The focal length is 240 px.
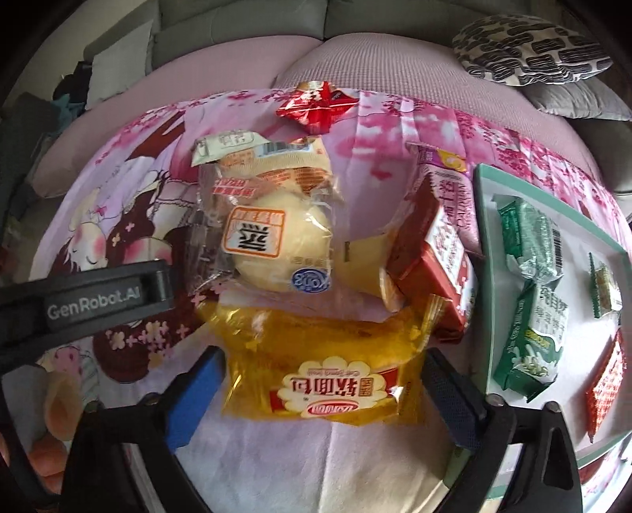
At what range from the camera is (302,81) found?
0.302 m

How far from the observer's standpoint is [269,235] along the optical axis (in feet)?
0.376

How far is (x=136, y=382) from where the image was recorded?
0.127 metres

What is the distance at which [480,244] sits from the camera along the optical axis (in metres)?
0.126

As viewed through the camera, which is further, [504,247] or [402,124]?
[402,124]

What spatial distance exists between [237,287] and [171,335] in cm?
6.0

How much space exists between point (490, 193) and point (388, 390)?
0.575 feet

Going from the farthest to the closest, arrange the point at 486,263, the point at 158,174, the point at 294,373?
the point at 158,174 → the point at 486,263 → the point at 294,373

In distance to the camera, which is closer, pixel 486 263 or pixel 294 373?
pixel 294 373

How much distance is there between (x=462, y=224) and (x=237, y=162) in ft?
0.489

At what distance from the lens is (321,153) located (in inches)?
6.00

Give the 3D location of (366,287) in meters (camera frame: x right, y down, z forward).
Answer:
(0.023, 0.005, 0.120)

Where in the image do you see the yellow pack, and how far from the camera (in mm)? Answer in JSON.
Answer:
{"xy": [328, 371], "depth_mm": 96}

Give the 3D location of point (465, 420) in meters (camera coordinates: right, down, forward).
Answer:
(0.050, 0.049, 0.063)

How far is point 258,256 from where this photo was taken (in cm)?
11.8

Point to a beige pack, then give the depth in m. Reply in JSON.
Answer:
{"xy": [273, 166], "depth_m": 0.140}

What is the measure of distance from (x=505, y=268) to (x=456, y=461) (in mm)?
135

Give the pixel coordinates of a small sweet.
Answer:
[602, 284]

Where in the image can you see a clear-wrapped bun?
(277, 245)

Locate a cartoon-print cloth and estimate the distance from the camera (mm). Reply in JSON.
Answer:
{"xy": [277, 466], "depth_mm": 107}

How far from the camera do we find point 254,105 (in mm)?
237

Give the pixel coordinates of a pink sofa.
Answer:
(356,59)

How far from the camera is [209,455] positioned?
4.31 inches
